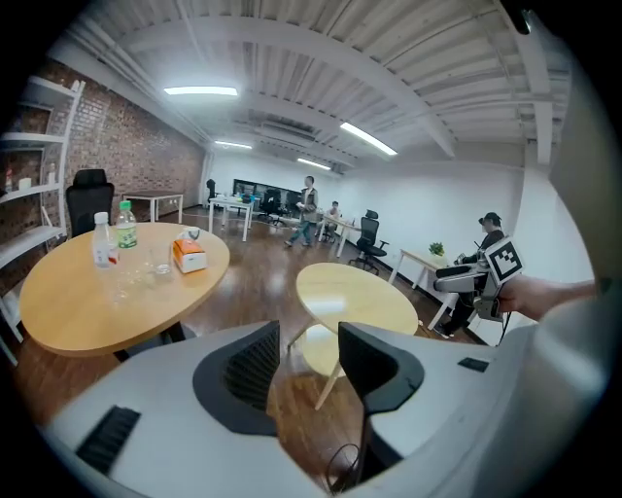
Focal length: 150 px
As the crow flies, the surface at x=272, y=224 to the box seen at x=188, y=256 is four hundred seventy-five centimetres.
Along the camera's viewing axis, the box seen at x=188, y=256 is thirty-nine centimetres out.
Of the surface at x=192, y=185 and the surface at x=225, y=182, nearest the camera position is the surface at x=192, y=185.
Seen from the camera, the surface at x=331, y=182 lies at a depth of five hundred ninety-six centimetres.
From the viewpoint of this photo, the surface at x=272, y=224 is four hundred ninety-seven centimetres away.
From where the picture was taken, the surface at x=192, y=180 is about four hundred seventeen centimetres away.
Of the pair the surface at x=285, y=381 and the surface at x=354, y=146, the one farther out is the surface at x=354, y=146.
